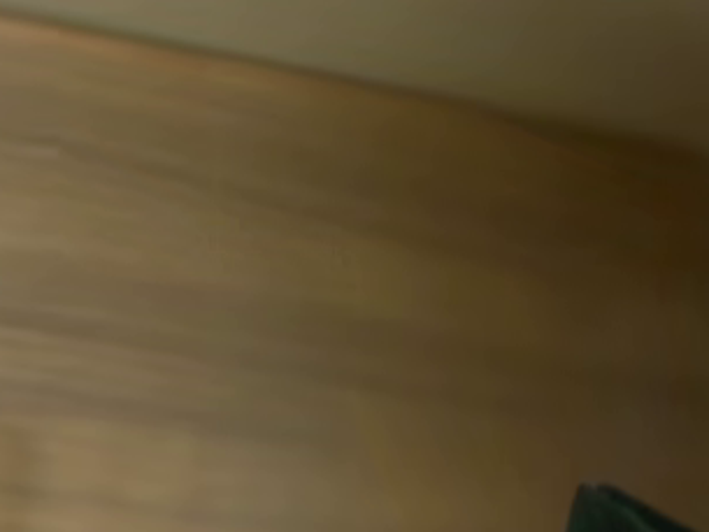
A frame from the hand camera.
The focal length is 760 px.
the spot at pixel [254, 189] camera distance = 55.1cm
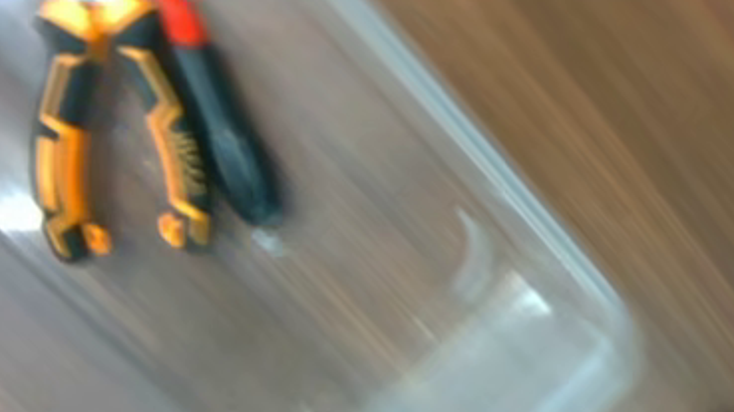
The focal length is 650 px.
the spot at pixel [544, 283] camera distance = 28.5cm
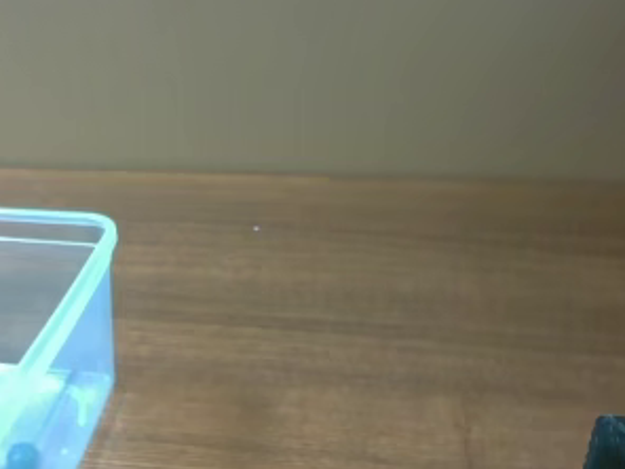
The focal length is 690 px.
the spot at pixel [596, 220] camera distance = 55.7cm
